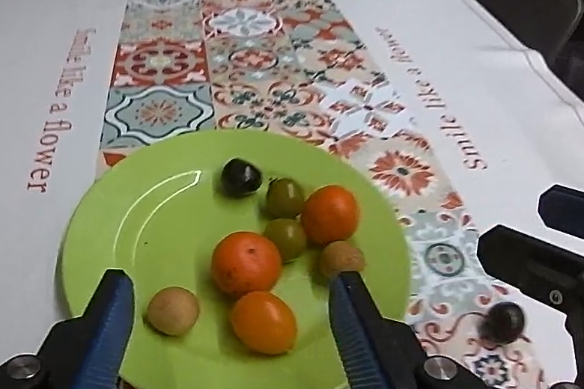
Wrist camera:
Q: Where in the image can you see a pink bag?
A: no pink bag visible
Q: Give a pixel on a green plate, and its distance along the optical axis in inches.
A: (132, 224), 11.9 inches
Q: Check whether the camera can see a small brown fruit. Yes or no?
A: yes
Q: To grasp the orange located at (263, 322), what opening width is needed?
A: approximately 1.3 inches
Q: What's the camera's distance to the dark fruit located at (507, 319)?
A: approximately 9.6 inches
